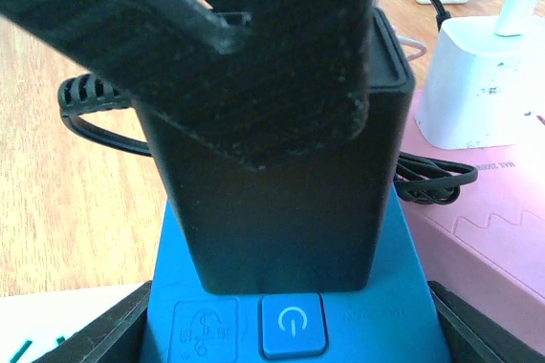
**Question:** Discarding the one that sits lower in the picture, which of the power button at (293, 324) or the black plug at (284, 192) is kept?
**Answer:** the black plug

**Question:** Trimming the image upward from its lower edge, which of the black plug at (284, 192) or the power button at (293, 324) is the first to be trimmed off?
**Answer:** the power button

